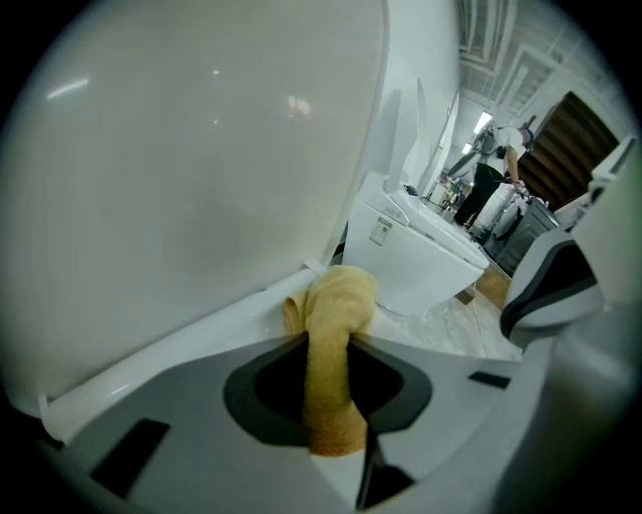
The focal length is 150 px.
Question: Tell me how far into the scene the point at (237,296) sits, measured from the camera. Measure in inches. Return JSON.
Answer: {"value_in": 4.1}

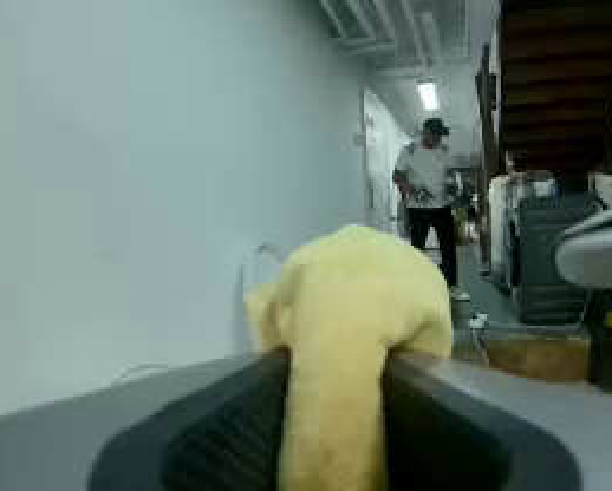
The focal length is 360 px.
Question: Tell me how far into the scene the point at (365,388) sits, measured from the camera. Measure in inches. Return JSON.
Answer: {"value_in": 4.2}

